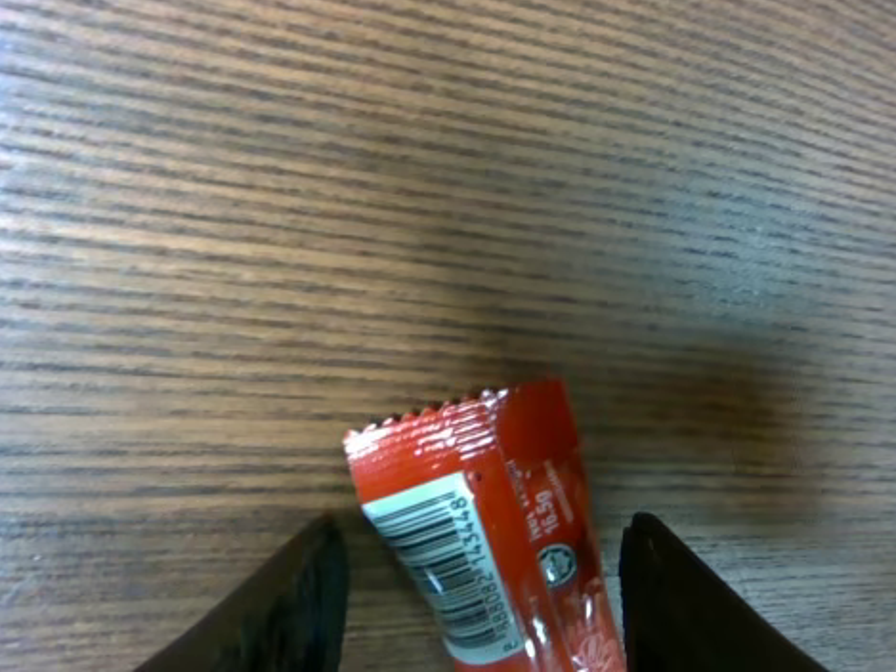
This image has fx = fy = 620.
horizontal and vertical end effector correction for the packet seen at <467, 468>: left: 0.002 m, up: 0.015 m
